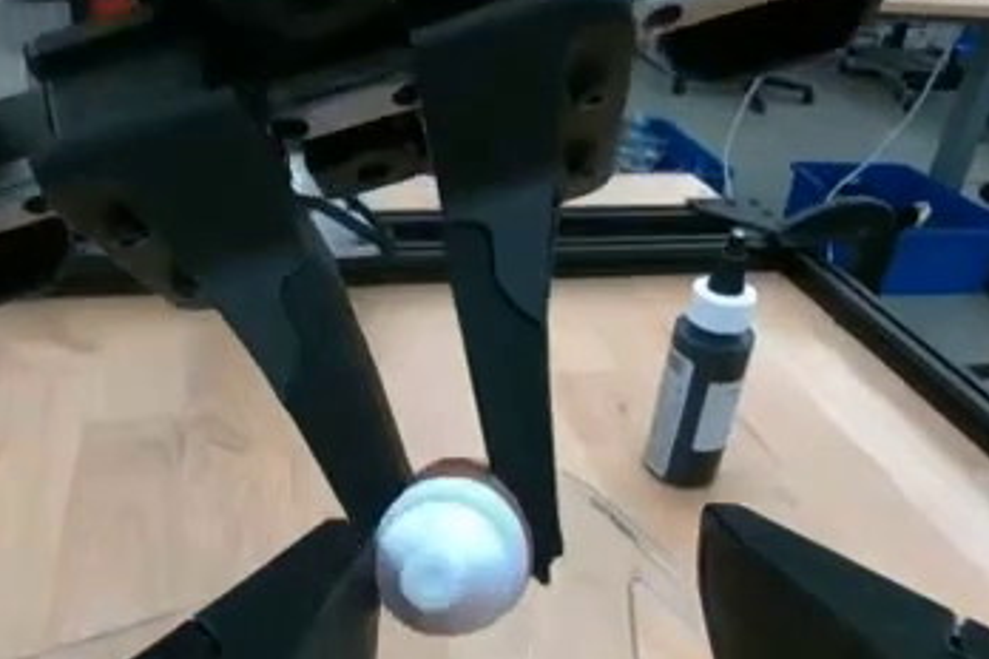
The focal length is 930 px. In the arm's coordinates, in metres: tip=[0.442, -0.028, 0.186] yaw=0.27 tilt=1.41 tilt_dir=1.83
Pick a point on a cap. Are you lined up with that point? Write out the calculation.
Cap: at (450, 552)
Where the gripper would land if lowered straight down: (544, 538)
Error right in the picture ≈ -0.011 m
Error up in the picture ≈ -0.005 m
Picture right, in the arm's axes = (cos(yaw), sin(yaw)) = (cos(0.27), sin(0.27)) = (0.964, 0.267)
Picture up, in the arm's axes = (-sin(yaw), cos(yaw)) = (-0.267, 0.964)
Move = error right × picture right + error up × picture up = -0.011 × (0.964, 0.267) + (-0.005) × (-0.267, 0.964) = (-0.009, -0.008) m
Target = tip + move = (0.442, -0.028) + (-0.009, -0.008) = (0.433, -0.036) m
Length of the move = √((-0.009)² + (-0.008)²) = 0.012 m
Lined up (within 0.02 m)? 0.012 < 0.02, so yes
